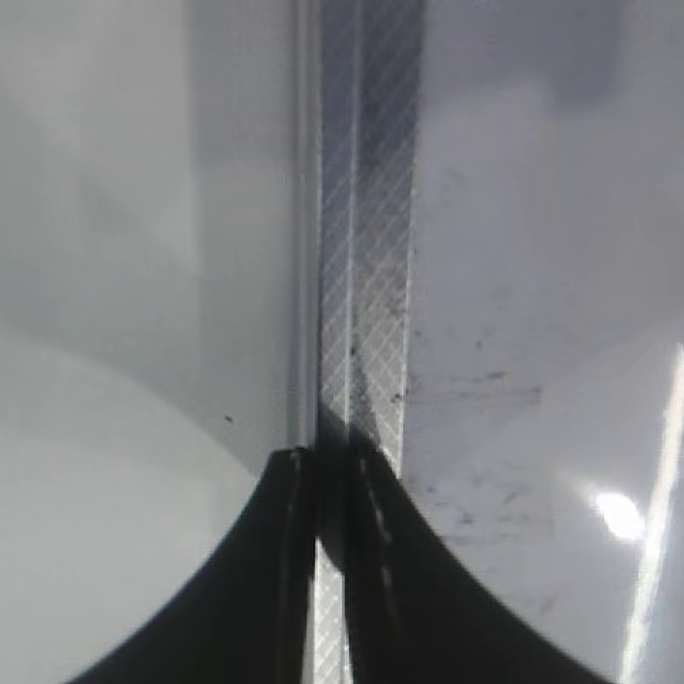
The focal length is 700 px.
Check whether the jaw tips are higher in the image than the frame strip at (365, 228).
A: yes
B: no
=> B
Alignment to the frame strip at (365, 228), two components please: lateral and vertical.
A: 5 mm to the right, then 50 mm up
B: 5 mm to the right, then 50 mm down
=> A
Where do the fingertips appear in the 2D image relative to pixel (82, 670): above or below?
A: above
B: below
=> A
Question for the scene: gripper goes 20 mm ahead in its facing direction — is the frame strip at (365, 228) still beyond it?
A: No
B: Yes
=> A
